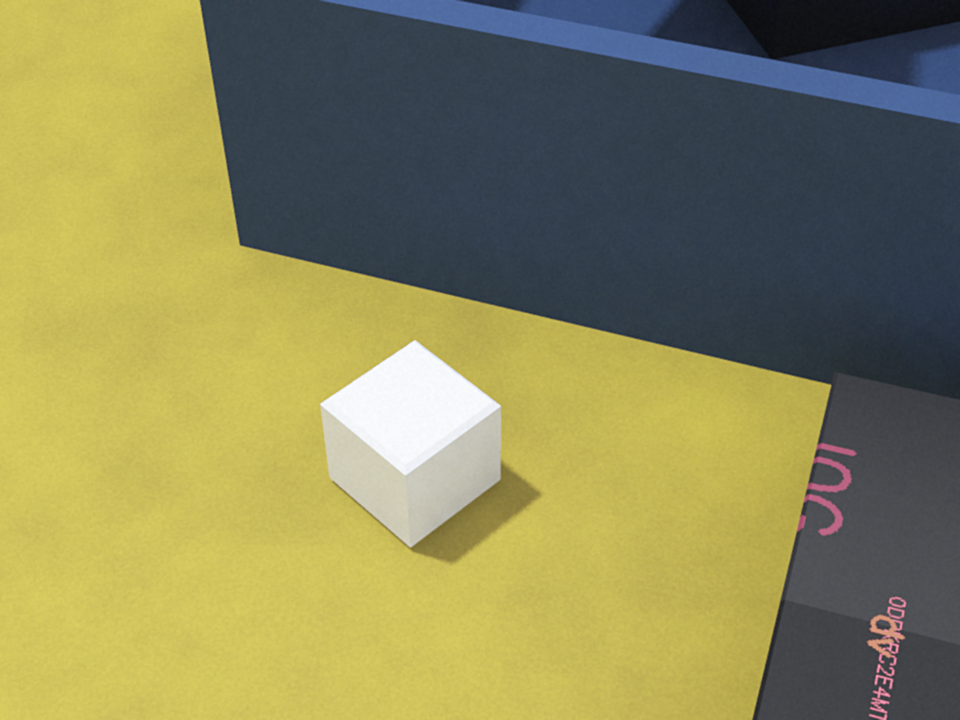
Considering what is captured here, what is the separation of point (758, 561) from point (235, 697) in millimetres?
106

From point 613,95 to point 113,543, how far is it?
0.135m

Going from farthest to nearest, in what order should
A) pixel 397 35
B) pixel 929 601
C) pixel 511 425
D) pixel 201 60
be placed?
1. pixel 201 60
2. pixel 511 425
3. pixel 397 35
4. pixel 929 601

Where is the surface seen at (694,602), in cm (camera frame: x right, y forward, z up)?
(4.2, 30.1, -4.7)

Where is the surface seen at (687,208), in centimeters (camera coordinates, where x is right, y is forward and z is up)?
(4.3, 31.9, 3.1)

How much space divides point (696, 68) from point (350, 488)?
0.357 ft

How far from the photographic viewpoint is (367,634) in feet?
0.973

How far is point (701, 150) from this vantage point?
307 mm

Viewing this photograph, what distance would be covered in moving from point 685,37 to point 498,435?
16.5cm

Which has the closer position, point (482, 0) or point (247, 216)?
point (247, 216)

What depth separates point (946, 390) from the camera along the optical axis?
1.083 feet

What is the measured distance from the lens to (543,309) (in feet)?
1.161

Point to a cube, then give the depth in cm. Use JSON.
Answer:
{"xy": [412, 442], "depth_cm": 29.7}

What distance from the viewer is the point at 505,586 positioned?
30.4 cm

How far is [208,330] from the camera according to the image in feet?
1.160

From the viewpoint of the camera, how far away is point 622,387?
0.340 meters

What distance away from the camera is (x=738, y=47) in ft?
1.388

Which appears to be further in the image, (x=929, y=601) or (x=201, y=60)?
(x=201, y=60)
